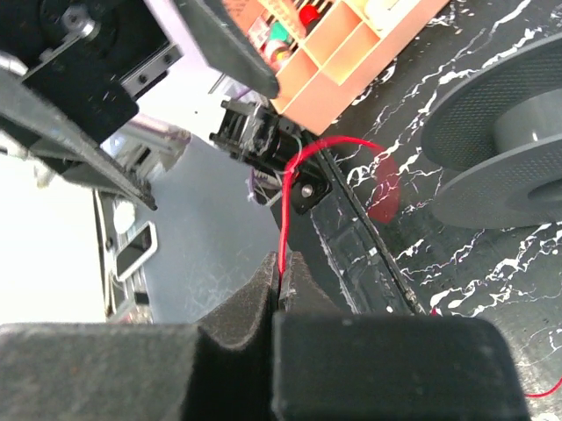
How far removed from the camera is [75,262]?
2559mm

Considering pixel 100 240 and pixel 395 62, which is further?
pixel 100 240

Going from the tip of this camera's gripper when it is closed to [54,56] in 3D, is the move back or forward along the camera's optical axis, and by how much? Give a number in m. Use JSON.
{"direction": "forward", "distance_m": 0.045}

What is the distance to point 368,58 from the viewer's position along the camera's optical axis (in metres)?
0.512

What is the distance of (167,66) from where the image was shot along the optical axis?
23.7 centimetres

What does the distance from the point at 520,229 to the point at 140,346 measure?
0.427 metres

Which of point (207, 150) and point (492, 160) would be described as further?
point (207, 150)

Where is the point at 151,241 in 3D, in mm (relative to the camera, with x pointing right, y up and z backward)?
(-281, -68, -847)

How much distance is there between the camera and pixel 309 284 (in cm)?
10.3

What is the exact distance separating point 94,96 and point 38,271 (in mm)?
2588

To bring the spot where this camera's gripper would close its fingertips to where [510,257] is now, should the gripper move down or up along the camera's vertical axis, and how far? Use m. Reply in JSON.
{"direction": "down", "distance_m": 0.029}

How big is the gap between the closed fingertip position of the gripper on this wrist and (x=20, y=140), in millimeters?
147

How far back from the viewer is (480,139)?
32.1cm

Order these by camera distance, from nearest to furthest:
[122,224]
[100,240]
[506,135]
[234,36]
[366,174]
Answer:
[234,36], [506,135], [366,174], [122,224], [100,240]

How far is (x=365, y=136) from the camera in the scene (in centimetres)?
53.3

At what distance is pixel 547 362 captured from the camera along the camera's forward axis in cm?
33.3

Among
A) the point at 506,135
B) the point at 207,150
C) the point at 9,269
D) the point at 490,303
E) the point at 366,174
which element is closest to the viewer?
the point at 506,135

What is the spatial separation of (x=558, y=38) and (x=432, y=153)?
0.142 metres

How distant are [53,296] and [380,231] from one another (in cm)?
244.0

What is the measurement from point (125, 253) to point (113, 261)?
0.382 ft

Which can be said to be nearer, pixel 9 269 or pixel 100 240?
pixel 9 269

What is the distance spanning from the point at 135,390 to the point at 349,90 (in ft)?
1.833

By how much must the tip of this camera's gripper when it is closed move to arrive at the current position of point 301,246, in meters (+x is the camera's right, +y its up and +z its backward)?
(0.030, -0.034, -0.417)

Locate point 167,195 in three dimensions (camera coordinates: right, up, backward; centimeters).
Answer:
(-25.4, 3.4, -87.0)

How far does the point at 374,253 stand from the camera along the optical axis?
1.592ft

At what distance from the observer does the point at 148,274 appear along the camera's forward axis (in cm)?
84.8

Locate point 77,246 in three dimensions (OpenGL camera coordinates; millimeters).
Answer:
(-1366, -246, -2634)
